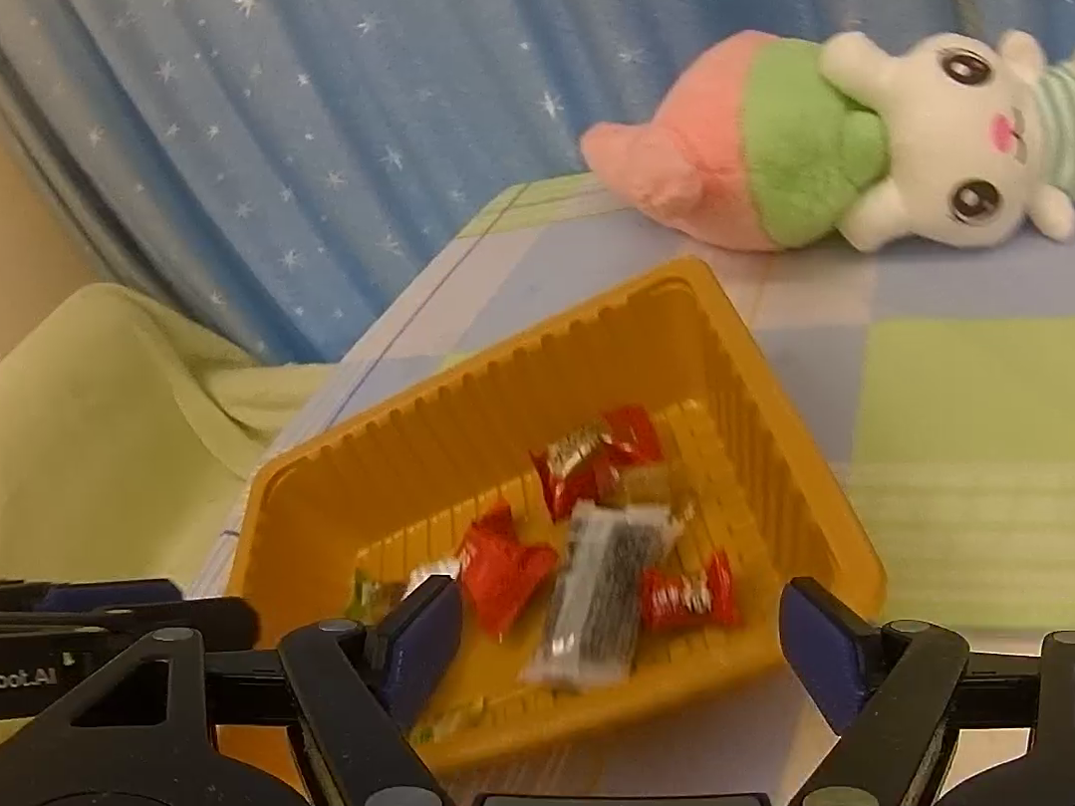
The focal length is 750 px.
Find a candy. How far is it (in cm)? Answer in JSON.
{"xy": [697, 597], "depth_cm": 28.2}
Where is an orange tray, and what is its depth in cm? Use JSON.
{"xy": [382, 494], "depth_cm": 39.4}
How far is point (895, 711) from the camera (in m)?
0.073
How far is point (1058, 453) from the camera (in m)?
0.278
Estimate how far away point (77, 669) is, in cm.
13.6
